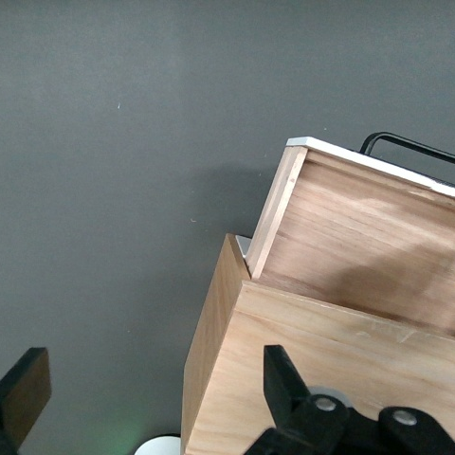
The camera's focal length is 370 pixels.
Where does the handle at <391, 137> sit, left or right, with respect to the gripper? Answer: right
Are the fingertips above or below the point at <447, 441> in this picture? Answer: above
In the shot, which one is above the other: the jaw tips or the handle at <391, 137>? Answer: the handle at <391, 137>
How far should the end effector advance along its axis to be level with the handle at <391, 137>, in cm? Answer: 25.1
